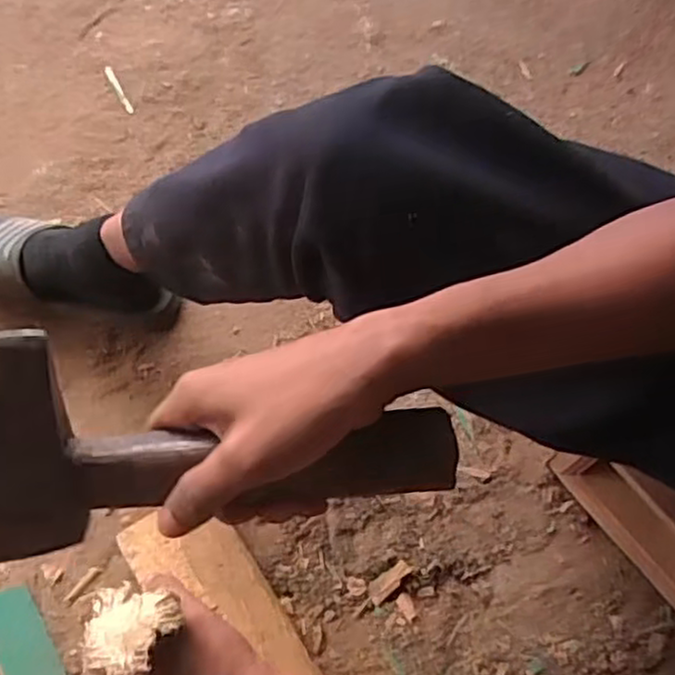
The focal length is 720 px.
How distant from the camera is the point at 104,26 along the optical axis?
3.146ft

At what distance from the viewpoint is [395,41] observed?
90.7 cm

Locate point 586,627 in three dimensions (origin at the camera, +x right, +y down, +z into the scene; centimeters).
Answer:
(22.8, 26.6, 66.7)

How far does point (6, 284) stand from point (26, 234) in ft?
0.186

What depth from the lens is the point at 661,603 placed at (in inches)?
26.16

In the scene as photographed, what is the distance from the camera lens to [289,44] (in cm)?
92.5

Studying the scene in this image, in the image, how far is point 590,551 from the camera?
689 mm

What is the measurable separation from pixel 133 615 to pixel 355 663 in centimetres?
28.3

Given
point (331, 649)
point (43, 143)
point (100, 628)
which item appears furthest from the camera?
point (43, 143)

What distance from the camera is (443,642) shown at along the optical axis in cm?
66.2

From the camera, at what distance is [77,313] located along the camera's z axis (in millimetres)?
763

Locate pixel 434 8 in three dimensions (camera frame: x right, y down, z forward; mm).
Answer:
(124, -423, 925)

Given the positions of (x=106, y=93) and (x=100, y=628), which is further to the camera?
(x=106, y=93)

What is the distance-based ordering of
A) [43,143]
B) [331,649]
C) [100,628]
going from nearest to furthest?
[100,628]
[331,649]
[43,143]

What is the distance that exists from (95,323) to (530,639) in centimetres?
53.8

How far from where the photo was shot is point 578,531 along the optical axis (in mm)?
695

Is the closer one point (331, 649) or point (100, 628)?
point (100, 628)

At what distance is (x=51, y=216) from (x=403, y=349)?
0.671 m

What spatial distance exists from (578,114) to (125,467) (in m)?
0.732

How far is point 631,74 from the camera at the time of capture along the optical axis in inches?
34.66

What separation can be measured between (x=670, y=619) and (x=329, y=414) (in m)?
0.522

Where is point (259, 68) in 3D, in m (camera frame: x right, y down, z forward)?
(-0.100, -0.343, 0.911)

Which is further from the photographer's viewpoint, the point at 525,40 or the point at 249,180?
the point at 525,40
